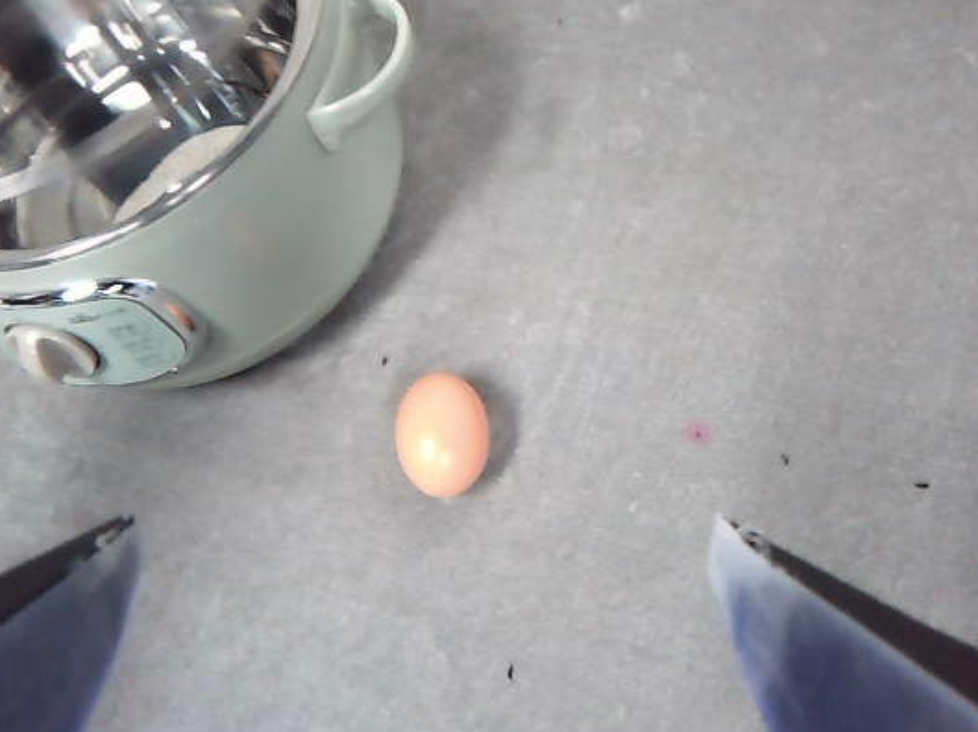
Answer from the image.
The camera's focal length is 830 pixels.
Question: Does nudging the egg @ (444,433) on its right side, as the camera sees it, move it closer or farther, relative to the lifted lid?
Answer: closer

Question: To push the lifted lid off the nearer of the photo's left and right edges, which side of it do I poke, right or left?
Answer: right

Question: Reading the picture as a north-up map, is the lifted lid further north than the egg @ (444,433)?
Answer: yes

